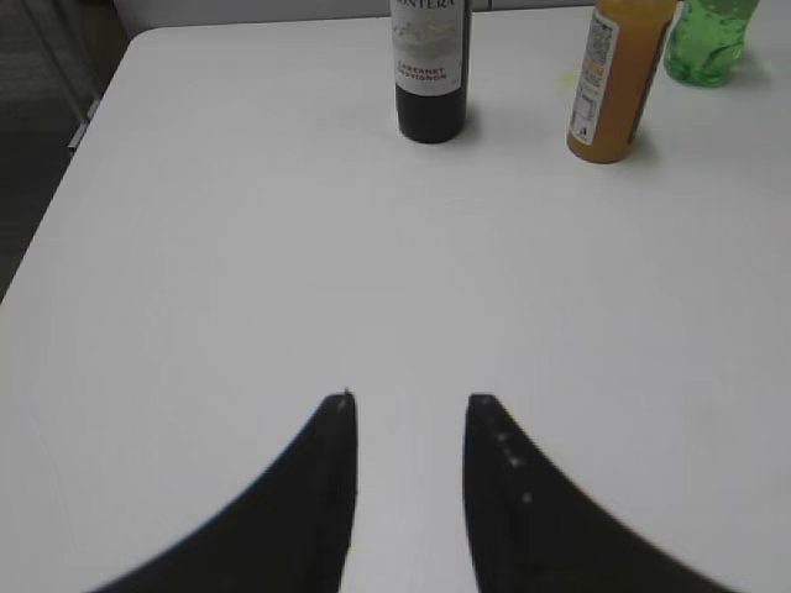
**how far left or right do the fingers have to go to be in line with the dark wine bottle at x=429, y=27
(Unit: centimeters) Tell me briefly.**
About 1.7 cm right.

**how far ahead along the gripper direction is the juice bottle at x=627, y=33
(Unit: centimeters) Tell me briefly.**
The juice bottle at x=627, y=33: 34.1 cm.

**Relative to the gripper, is the juice bottle at x=627, y=33 on the left? Answer yes or no.**
no

**Compute the up-down displacement of the dark wine bottle at x=429, y=27 from the gripper's pointing axis in the tool frame. (Unit: centimeters) Tell me briefly.**
Approximately 8.8 cm up.

**Does the TCP fall short of the dark wine bottle at x=429, y=27 after 50 cm along its heading? Answer yes or no.**
no

